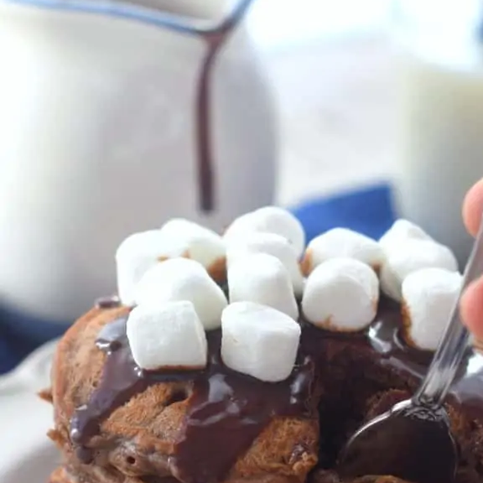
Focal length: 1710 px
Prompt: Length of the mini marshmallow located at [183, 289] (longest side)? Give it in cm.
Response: about 1.8 centimetres

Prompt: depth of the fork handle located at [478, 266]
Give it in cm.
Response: about 31.8 centimetres

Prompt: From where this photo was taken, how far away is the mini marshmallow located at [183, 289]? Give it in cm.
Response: about 34.7 centimetres

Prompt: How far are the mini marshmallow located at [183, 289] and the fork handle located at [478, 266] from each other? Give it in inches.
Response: about 2.5 inches

